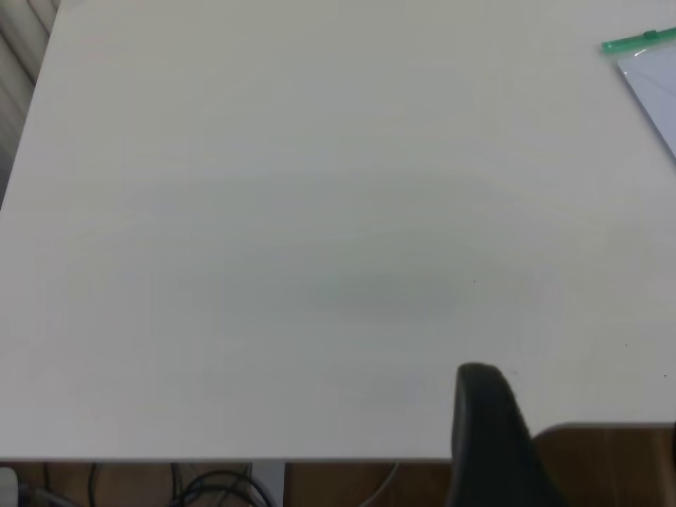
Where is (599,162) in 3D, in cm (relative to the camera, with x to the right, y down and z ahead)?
(21.2, -8.3, 54.5)

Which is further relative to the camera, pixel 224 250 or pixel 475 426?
pixel 224 250

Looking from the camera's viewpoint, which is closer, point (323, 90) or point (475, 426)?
point (475, 426)

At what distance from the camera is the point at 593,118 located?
56.4cm

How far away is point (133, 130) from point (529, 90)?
14.00 inches

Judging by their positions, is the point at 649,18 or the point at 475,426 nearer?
the point at 475,426

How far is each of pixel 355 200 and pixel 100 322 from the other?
22.5cm

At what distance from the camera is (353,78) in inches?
23.49

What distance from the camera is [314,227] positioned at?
533 mm

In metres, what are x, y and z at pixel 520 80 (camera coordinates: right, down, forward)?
(0.157, -0.162, 0.585)

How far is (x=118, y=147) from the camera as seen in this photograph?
578mm

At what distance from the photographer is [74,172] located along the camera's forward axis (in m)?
0.568

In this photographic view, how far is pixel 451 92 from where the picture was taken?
0.584m

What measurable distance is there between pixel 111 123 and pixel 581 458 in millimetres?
994

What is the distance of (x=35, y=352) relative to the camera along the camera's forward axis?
498 millimetres

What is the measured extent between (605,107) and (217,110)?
0.343 m

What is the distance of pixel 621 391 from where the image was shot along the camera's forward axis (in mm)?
463

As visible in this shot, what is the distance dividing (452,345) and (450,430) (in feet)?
0.205

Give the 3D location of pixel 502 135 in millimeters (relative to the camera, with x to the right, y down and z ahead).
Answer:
(136, -109, 561)

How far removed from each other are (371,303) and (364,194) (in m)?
0.099

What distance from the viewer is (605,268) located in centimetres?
50.4
